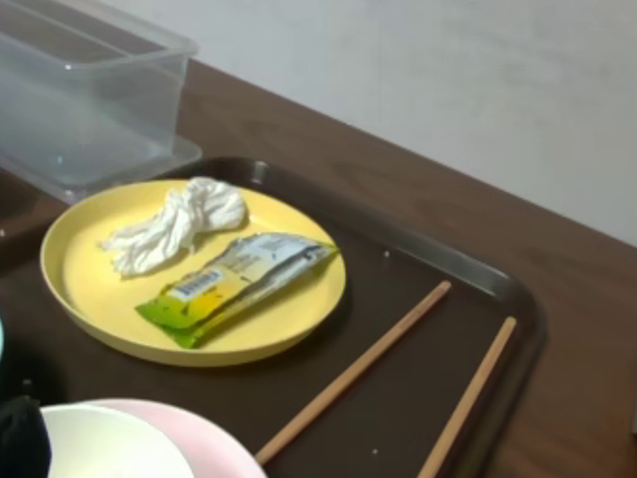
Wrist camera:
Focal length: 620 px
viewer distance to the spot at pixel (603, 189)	0.568 m
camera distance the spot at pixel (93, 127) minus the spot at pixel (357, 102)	-0.232 m
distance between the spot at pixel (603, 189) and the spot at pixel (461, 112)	0.154 m
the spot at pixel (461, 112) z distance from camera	0.616 m
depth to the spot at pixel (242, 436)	0.305 m
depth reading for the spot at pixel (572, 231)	0.571 m
